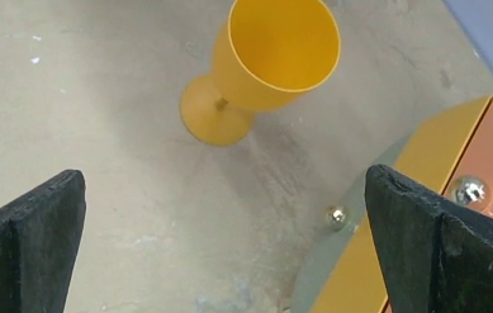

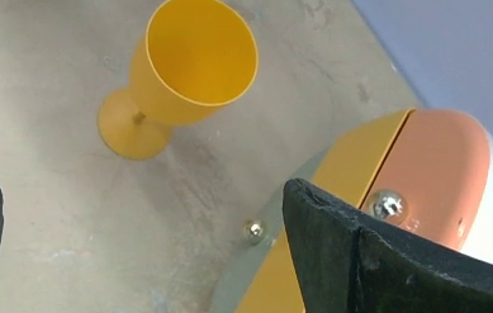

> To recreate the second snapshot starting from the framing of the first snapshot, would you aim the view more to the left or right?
right
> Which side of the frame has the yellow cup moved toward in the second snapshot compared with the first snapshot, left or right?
left
